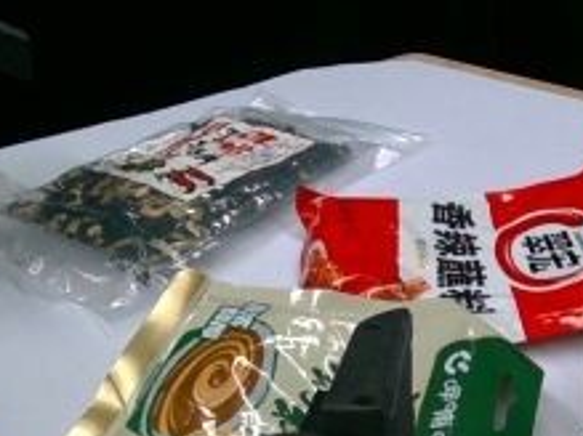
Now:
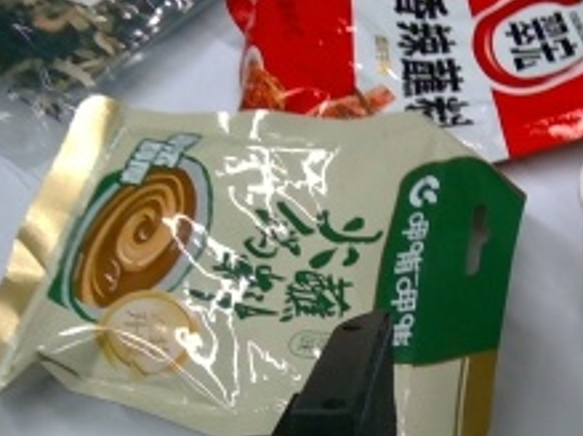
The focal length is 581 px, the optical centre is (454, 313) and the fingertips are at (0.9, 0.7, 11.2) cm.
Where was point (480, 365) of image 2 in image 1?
out of view
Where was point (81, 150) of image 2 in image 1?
[168, 310]
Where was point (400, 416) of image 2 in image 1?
out of view
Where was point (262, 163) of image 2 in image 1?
[320, 331]
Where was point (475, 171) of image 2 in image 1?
[501, 348]
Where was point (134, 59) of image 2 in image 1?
[214, 243]
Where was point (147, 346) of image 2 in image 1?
out of view
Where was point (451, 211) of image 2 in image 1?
[481, 378]
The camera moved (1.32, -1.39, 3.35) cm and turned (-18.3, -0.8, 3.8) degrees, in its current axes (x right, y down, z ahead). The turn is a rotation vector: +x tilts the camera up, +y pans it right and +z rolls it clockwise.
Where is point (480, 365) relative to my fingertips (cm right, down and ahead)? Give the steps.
In image 1: out of view, so can't triangulate
Depth ≈ 15.4 cm
Right of the camera = (x - centre x) × depth / focal length = (480 - 454) × 15.4 / 581 = 0.7 cm
Down from the camera = (y - centre y) × depth / focal length = (365 - 313) × 15.4 / 581 = 1.4 cm
Offset = (right, down, depth) - fingertips = (0.7, 1.4, 15.4) - (0.9, 0.7, 11.2) = (-0.2, 0.7, 4.2) cm
Between the fingers? no
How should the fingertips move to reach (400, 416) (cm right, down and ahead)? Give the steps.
In image 1: out of view, so can't triangulate
Depth ≈ 15.8 cm
Right of the camera = (x - centre x) × depth / focal length = (400 - 454) × 15.8 / 581 = -1.5 cm
Down from the camera = (y - centre y) × depth / focal length = (416 - 313) × 15.8 / 581 = 2.8 cm
Offset = (right, down, depth) - fingertips = (-1.5, 2.8, 15.8) - (0.9, 0.7, 11.2) = (-2.4, 2.1, 4.6) cm
Between the fingers? no
